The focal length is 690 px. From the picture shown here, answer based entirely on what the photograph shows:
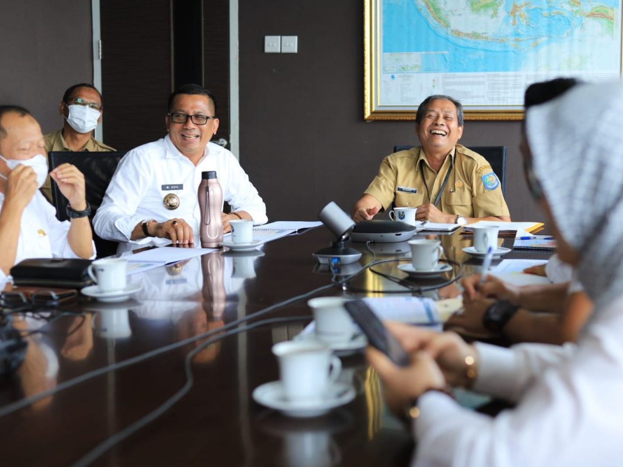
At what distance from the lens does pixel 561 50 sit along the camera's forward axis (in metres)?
4.20

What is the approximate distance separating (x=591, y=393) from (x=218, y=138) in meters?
4.25

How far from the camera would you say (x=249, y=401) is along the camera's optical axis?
2.87ft

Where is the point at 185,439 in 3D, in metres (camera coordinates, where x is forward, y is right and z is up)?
(0.76, -0.14, -0.23)

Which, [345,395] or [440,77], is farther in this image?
[440,77]

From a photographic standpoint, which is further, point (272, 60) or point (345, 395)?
point (272, 60)

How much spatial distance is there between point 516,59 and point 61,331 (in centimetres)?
370

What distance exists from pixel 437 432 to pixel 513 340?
48 centimetres

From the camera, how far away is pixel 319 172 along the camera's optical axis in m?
4.69

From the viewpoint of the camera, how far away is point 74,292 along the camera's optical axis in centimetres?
151

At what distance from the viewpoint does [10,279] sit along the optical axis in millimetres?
1762

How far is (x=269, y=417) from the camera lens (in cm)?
82

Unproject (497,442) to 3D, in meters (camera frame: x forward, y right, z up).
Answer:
(0.66, 0.18, -0.20)

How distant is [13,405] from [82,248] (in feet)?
4.80

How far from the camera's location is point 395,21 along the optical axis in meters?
4.38

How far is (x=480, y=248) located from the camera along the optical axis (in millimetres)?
2046

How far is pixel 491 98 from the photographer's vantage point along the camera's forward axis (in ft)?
14.2

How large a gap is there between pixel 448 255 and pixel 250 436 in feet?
4.60

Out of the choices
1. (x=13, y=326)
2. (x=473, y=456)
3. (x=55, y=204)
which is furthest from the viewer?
(x=55, y=204)

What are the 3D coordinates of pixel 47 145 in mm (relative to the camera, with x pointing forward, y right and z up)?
(4019, -1537, 515)

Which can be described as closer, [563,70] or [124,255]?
[124,255]

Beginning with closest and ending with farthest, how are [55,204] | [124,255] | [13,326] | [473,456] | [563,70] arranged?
[473,456] → [13,326] → [124,255] → [55,204] → [563,70]

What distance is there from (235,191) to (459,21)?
6.36 ft
